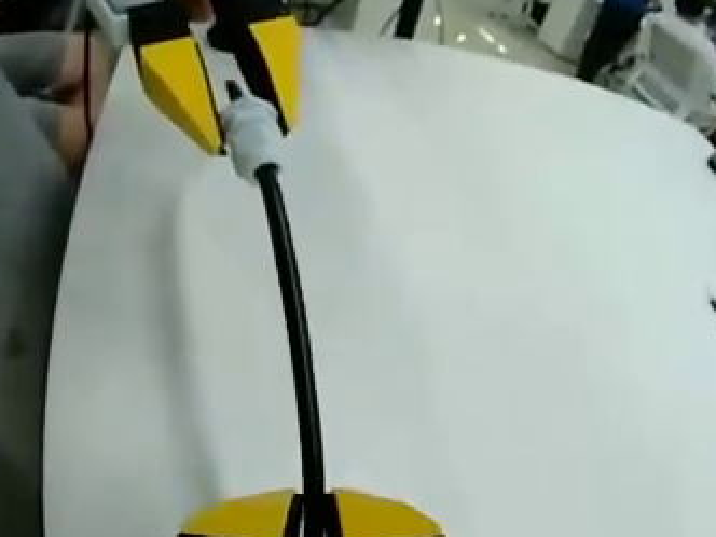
Need the closer of the spot at (624, 218) and the spot at (423, 80) to the camera.
spot at (624, 218)
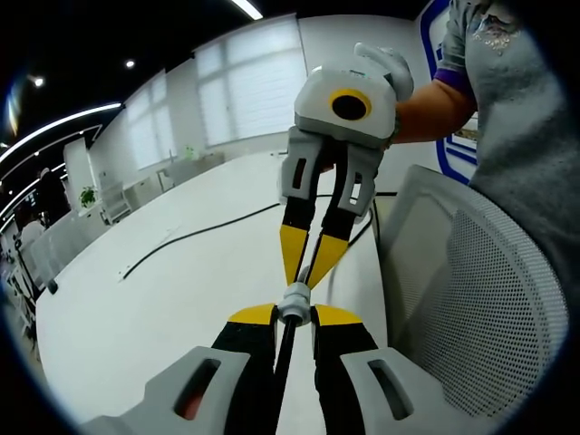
Need the closer of the spot at (264, 313) and the spot at (449, 263) to the camera.
spot at (264, 313)
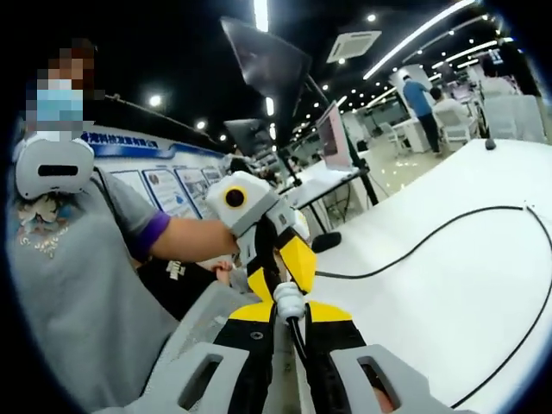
Need the closer of the spot at (149, 133) and the gland at (290, 301) to the camera.
gland at (290, 301)
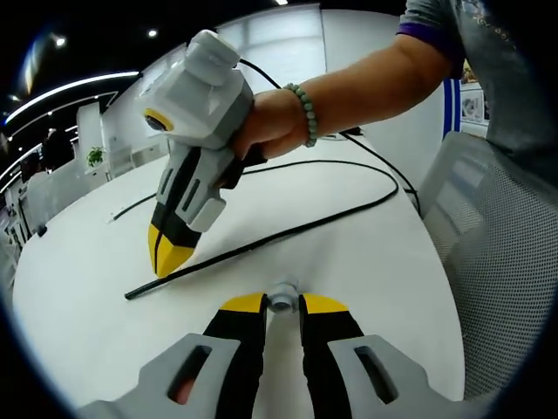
Need the closer of the spot at (322, 301) and the spot at (132, 213) to the camera.
spot at (322, 301)
